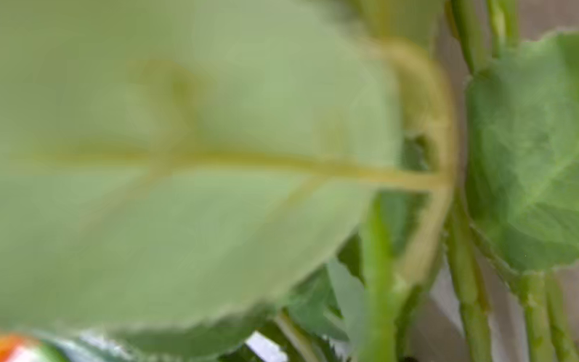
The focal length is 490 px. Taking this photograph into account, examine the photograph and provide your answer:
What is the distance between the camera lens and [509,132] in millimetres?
74

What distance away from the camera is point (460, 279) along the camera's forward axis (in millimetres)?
118

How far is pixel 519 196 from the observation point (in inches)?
3.02

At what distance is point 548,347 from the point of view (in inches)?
4.56

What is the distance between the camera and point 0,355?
13.9 centimetres
